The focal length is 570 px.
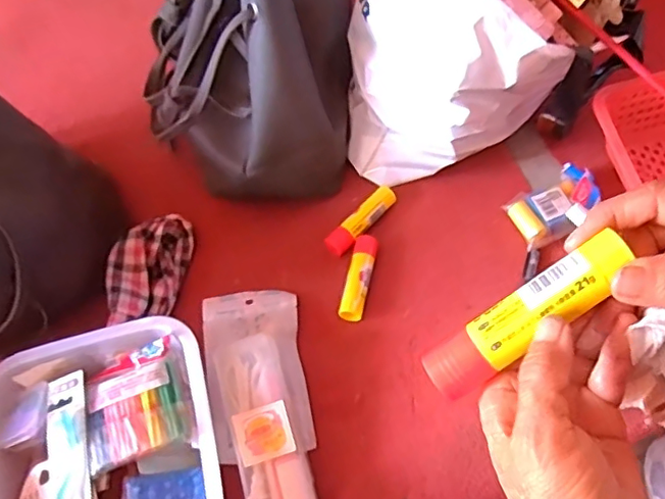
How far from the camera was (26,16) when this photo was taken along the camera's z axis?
3.557 ft

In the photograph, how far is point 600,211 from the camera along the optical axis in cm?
23.8

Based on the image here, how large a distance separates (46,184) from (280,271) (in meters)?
0.260

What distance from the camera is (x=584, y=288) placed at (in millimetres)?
227

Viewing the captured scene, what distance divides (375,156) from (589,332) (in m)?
0.487

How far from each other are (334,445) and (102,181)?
43.7cm

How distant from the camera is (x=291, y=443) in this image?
533 millimetres

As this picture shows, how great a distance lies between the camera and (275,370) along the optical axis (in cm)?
57.5

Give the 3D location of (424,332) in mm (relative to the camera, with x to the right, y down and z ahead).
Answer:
(103, 92, 615)

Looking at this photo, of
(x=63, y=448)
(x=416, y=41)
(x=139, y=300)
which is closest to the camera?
(x=63, y=448)

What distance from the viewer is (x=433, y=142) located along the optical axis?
0.653 m

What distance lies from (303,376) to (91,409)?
7.82 inches

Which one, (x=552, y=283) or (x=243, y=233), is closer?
(x=552, y=283)

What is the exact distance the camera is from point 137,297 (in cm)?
66.8

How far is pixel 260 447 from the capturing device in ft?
1.756

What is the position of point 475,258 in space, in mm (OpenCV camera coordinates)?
(170, 11, 655)

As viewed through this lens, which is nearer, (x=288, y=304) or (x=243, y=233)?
(x=288, y=304)

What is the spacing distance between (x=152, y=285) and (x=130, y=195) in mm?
151

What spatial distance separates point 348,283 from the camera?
0.642m

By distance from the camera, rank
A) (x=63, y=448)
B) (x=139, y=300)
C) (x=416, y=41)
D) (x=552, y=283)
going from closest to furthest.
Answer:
1. (x=552, y=283)
2. (x=63, y=448)
3. (x=416, y=41)
4. (x=139, y=300)

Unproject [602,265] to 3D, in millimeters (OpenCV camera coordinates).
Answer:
(113, 6, 224)

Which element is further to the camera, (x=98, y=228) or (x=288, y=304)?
(x=98, y=228)

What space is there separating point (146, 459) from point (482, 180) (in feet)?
1.585
